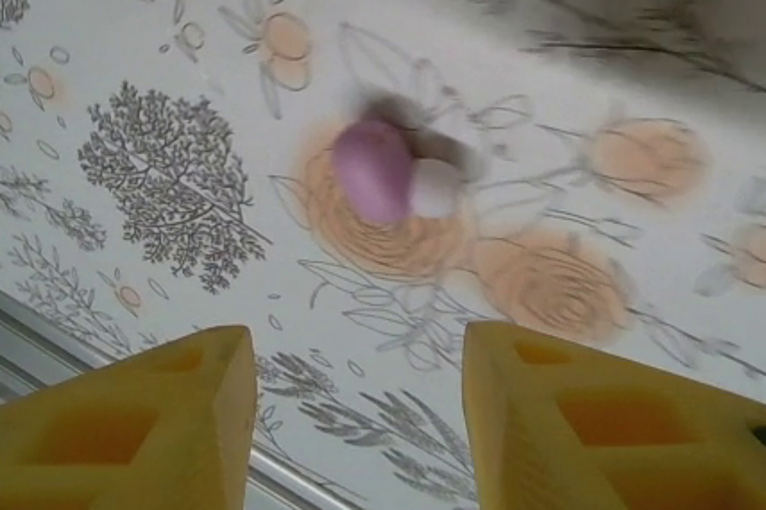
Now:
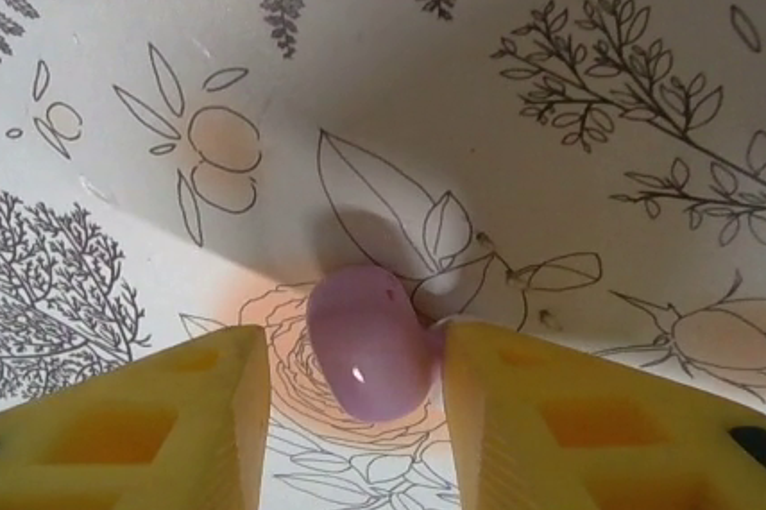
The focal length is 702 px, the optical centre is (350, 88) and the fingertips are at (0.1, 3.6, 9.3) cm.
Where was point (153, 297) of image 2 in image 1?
[252, 164]
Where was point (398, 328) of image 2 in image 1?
[405, 172]
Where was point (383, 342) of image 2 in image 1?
[398, 186]
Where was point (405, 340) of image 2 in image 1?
[411, 182]
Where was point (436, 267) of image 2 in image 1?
[423, 118]
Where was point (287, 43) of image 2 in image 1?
out of view
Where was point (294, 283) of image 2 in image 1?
[338, 141]
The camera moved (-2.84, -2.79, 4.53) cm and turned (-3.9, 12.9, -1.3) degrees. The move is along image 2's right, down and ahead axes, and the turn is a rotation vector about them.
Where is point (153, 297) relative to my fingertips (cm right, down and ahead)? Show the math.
Same point in image 1: (252, 164)
Lens distortion: small
Corrected for the turn = (252, 164) rotated by (3.9, -12.9, 1.3) degrees = (82, 115)
Parallax in y = 115 - 297 = -182 px
Pixels from centre = 115 - 88 = 27 px
Depth = (focal length * move down - pixels from centre * move ahead) / parallax = (702 * (-2.79) - 27 * 4.53) / (-182) = (-1958.58 - 122.31) / (-182) = -2080.89 / (-182) = 11.4 cm
Right of the camera = (x - centre x) * depth / focal length = (153 - 350) * 11.4 / 702 = -3.2 cm
Down from the camera = (y - centre y) * depth / focal length = (297 - 88) * 11.4 / 702 = 3.4 cm
Offset = (right, down, depth) - fingertips = (-3.2, 3.4, 11.4) - (0.1, 3.6, 9.3) = (-3.3, -0.2, 2.1) cm
Is that point where the fingertips would close? no
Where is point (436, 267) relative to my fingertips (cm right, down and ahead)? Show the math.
Same point in image 1: (423, 118)
Lens distortion: small
Corrected for the turn = (423, 118) rotated by (3.9, -12.9, 1.3) degrees = (264, 70)
Parallax in y = 70 - 267 = -197 px
Pixels from centre = 70 - 88 = -18 px
Depth = (focal length * move down - pixels from centre * move ahead) / parallax = (702 * (-2.79) - (-18) * 4.53) / (-197) = (-1958.58 - (-81.54)) / (-197) = -1877.04 / (-197) = 9.5 cm
Right of the camera = (x - centre x) * depth / focal length = (436 - 350) * 9.5 / 702 = 1.2 cm
Down from the camera = (y - centre y) * depth / focal length = (267 - 88) * 9.5 / 702 = 2.4 cm
Offset = (right, down, depth) - fingertips = (1.2, 2.4, 9.5) - (0.1, 3.6, 9.3) = (1.1, -1.2, 0.2) cm
Is that point where the fingertips would close? maybe
